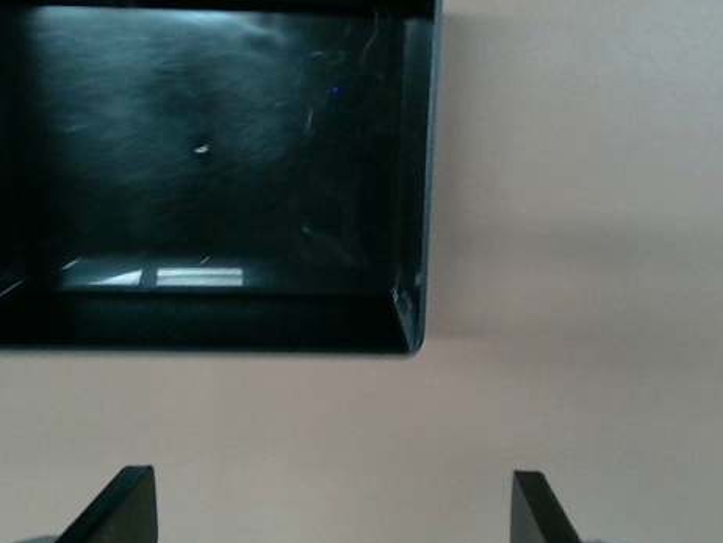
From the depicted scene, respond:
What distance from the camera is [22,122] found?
0.453 meters

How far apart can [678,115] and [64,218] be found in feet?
1.576

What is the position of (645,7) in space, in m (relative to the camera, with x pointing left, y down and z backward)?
(-0.207, -0.193, -0.430)

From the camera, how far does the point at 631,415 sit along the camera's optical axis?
1.739 ft

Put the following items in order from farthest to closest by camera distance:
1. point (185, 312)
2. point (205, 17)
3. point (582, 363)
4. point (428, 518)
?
1. point (428, 518)
2. point (582, 363)
3. point (185, 312)
4. point (205, 17)

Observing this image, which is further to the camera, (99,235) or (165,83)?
(99,235)

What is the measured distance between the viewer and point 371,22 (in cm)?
43.2

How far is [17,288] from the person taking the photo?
491 mm

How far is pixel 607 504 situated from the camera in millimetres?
557

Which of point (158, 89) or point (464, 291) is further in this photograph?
point (464, 291)

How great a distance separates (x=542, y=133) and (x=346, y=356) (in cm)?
22.4

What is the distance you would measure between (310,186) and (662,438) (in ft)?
1.264

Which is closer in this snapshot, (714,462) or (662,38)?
(662,38)

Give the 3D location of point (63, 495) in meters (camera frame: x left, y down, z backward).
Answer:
(0.266, 0.200, -0.547)

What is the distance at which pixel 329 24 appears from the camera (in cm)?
43.2

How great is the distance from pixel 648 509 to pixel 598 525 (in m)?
0.049

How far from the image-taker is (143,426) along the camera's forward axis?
529 millimetres

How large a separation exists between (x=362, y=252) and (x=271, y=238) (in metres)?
0.073

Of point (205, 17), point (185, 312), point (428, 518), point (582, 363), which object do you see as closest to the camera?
point (205, 17)

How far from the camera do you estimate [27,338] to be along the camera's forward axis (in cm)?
42.5

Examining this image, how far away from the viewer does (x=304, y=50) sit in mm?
437

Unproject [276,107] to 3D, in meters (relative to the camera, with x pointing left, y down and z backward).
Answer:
(0.063, -0.122, -0.449)

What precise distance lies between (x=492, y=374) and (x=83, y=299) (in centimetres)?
34.1
